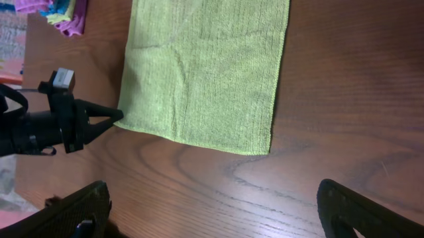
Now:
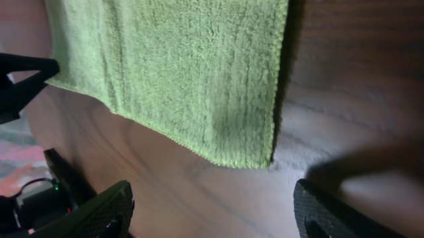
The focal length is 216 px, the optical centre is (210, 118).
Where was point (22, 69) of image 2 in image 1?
[102, 116]
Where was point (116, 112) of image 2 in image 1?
[174, 139]
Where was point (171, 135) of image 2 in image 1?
[216, 147]
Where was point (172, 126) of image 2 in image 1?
[217, 143]
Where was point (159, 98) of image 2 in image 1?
[210, 129]
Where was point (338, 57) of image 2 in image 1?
[293, 106]
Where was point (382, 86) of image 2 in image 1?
[306, 113]
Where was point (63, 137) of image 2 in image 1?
[85, 180]
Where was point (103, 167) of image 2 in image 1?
[137, 193]
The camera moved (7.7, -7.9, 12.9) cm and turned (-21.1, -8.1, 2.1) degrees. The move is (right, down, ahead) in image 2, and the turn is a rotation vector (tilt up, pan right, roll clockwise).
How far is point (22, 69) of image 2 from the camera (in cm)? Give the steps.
Match in image 1: (102, 116)
Lens distortion: small
Without the rotation = (102, 116) rotated by (21.1, 8.1, -2.1) degrees = (131, 39)
Shift in x = 131 − 22 = 109 px
Pixels from centre = 131 − 210 = -79 px
Depth = (focal length × move right − pixels from centre × move ahead) / shift = (216 × 7.7 − (-79) × 12.9) / 109 = (1663.2 − (-1019.1)) / 109 = 2682.3 / 109 = 24.6 cm
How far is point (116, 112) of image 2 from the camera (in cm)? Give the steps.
Match in image 1: (174, 139)
Lens distortion: small
Without the rotation = (174, 139) rotated by (21.1, 8.1, -2.1) degrees = (204, 59)
Shift in x = 204 − 116 = 88 px
Pixels from centre = 204 − 210 = -6 px
Depth = (focal length × move right − pixels from centre × move ahead) / shift = (216 × 7.7 − (-6) × 12.9) / 88 = (1663.2 − (-77.4)) / 88 = 1740.6 / 88 = 19.8 cm
